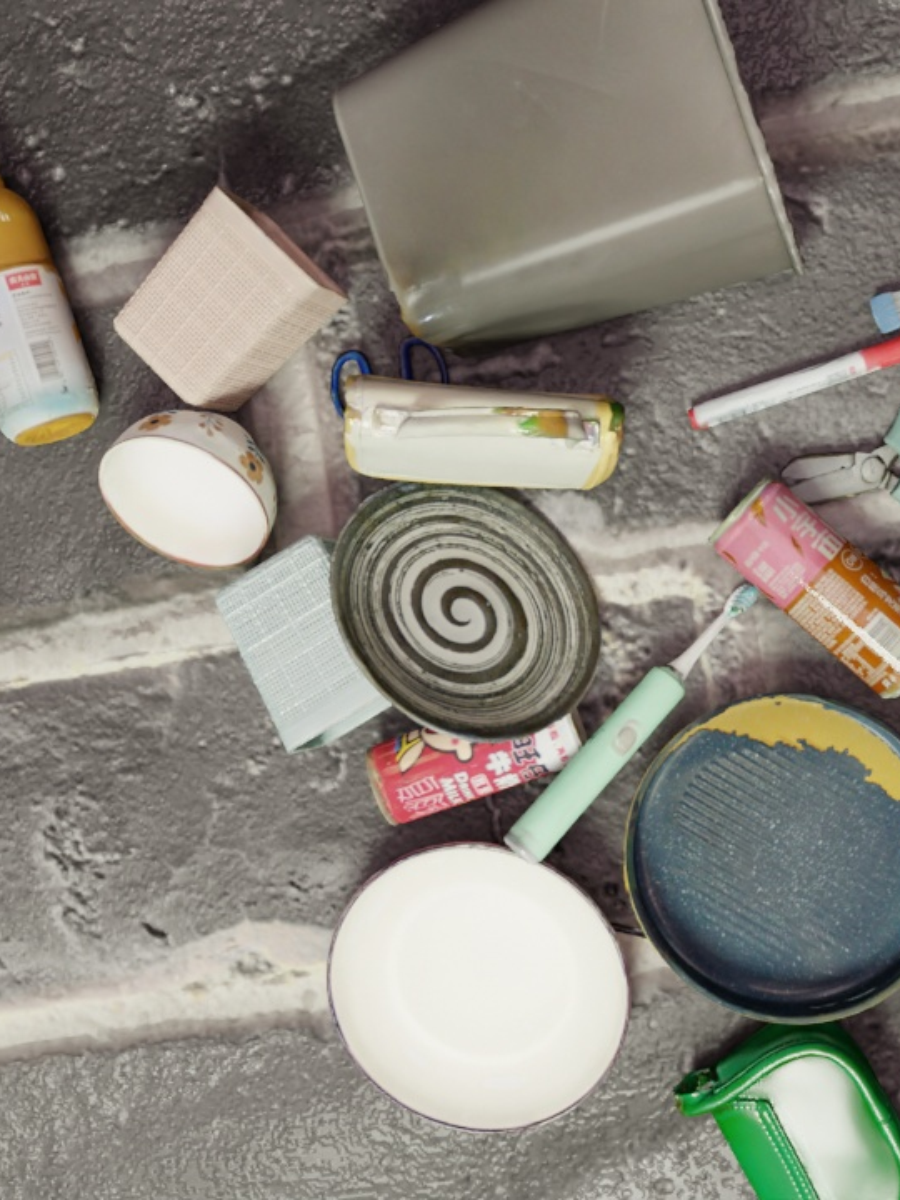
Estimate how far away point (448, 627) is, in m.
0.92
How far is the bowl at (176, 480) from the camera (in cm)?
97.3
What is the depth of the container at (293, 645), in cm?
96.0
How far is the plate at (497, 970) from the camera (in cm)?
96.3
